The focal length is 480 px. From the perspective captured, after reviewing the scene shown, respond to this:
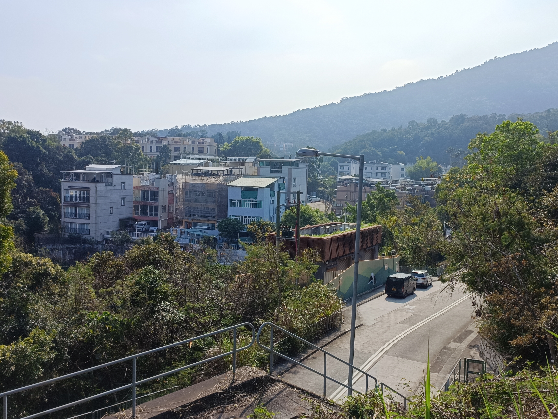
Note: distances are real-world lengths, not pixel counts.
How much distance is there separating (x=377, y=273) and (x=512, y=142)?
16225 mm

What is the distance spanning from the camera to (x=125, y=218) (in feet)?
230

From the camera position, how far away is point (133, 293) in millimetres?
14905

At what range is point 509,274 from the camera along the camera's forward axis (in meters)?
14.5

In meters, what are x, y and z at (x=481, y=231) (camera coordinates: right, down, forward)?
(6.60, 0.71, 15.70)

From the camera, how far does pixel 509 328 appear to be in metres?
14.2

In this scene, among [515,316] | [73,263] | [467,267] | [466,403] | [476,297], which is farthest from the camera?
[73,263]

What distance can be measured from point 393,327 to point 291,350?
7292 millimetres

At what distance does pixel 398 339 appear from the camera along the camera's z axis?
19856 millimetres

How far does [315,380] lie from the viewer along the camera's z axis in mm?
14536

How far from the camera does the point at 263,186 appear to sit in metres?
63.3

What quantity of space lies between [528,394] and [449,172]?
64.1 meters

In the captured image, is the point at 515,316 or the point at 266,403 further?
the point at 515,316

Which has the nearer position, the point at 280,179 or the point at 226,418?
the point at 226,418

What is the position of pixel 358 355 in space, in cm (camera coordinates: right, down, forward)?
(292, 534, 1772)

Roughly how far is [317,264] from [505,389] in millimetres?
22256

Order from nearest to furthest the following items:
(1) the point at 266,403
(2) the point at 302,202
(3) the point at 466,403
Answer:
1. (3) the point at 466,403
2. (1) the point at 266,403
3. (2) the point at 302,202

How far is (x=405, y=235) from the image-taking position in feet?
141

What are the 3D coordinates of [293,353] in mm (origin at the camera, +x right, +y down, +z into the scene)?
(477, 4823, 16214)

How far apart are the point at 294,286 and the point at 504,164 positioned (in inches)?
1022

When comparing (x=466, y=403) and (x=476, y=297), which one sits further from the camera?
(x=476, y=297)

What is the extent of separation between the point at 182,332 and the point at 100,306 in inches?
129

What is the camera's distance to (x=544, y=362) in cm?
1389
